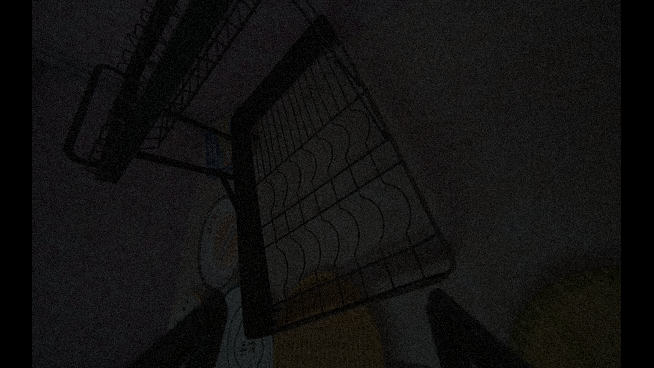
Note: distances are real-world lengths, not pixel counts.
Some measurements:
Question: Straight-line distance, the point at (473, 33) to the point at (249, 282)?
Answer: 46.3cm

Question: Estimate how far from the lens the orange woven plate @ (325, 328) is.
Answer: That's 28.6cm.

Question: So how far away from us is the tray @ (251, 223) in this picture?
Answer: Somewhere near 37.5cm.

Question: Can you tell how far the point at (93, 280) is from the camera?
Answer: 54.6cm or so.

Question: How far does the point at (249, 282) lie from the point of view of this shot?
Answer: Estimated at 33.9cm.

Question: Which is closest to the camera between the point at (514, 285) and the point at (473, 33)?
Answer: The point at (514, 285) is the nearer one.

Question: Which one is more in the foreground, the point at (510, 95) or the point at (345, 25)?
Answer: The point at (510, 95) is closest.

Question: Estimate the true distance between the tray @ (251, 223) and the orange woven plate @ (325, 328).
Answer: Roughly 20.1cm.

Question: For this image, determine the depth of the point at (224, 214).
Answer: It's 51.8cm away.

